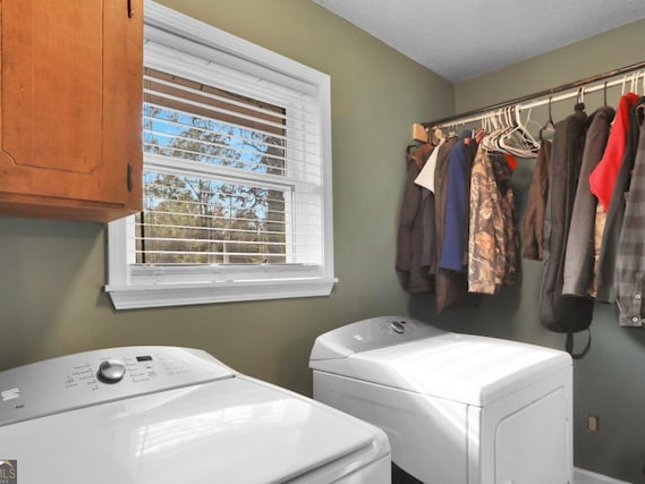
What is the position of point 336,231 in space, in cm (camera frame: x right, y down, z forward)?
(7, -5, 214)

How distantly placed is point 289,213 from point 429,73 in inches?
58.2

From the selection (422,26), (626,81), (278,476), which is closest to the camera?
(278,476)

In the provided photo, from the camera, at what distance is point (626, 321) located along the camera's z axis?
1.59 meters

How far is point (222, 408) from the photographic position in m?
1.02

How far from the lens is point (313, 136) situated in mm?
2111

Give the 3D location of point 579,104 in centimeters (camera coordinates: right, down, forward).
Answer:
(112, -60, 193)

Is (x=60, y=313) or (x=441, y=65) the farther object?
(x=441, y=65)

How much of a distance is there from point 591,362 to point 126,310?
2368 millimetres

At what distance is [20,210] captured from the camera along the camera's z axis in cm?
109

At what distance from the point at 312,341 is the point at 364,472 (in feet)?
3.65

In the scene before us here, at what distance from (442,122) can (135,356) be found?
2.03m

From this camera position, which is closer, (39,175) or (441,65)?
(39,175)

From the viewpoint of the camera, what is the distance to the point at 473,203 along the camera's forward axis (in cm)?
211

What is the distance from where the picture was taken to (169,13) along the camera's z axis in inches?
60.2

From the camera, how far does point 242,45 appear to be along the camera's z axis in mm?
1759

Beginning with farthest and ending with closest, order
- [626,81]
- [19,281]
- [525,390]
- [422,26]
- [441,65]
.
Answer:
[441,65] > [422,26] > [626,81] > [525,390] > [19,281]

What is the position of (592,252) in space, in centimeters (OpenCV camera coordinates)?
(106, 4, 174)

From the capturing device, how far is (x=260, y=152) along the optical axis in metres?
1.90

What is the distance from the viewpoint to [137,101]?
1110mm

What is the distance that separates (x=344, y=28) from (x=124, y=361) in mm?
1875

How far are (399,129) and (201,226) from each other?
4.51 ft

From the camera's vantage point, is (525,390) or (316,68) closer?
(525,390)
